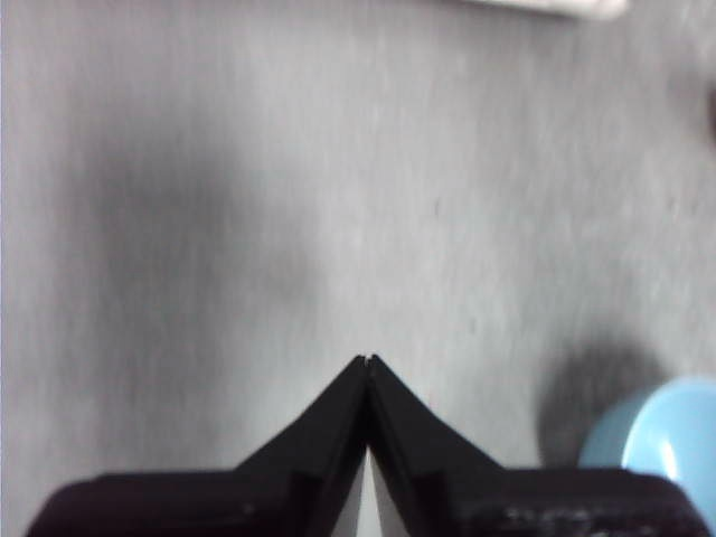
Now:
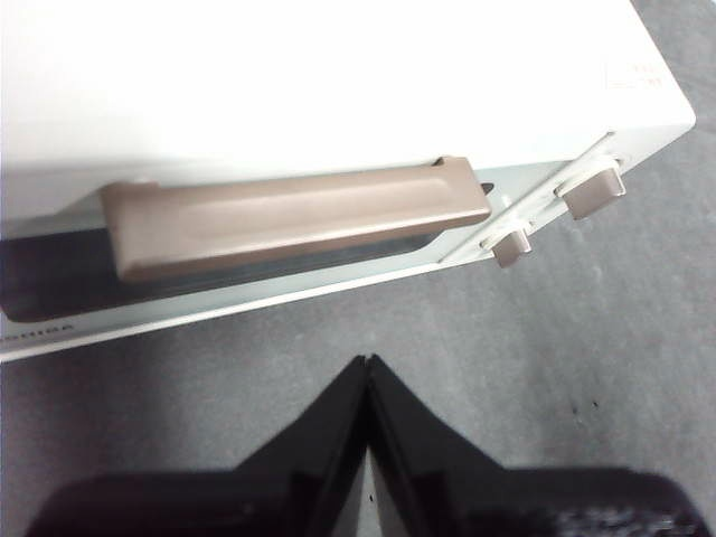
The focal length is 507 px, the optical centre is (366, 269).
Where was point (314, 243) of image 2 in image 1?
out of view
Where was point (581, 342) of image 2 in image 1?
[695, 147]
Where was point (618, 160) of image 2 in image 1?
out of view
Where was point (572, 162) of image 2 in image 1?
out of view
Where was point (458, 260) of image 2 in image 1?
out of view
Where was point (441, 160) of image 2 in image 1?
out of view
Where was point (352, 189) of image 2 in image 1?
out of view
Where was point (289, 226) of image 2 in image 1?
out of view
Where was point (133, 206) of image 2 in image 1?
out of view
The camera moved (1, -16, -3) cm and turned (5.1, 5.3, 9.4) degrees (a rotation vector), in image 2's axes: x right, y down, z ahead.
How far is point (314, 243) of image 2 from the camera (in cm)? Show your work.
Match in image 1: out of view, so can't triangulate
Depth by eye ≈ 17.1 cm
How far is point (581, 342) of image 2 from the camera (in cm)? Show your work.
Match in image 1: (695, 147)
Lens distortion: small
Without the rotation = (695, 147) rotated by (-5.1, -5.3, -9.4) degrees = (608, 154)
Disparity in y = 154 − 342 = -188 px
Pixels from centre = 154 − 269 = -115 px
Depth = (focal length × move down − pixels from centre × move ahead) / disparity = (507 × (-16) − (-115) × (-3)) / (-188) = (-8112 − 345) / (-188) = -8457 / (-188) = 45.0 cm
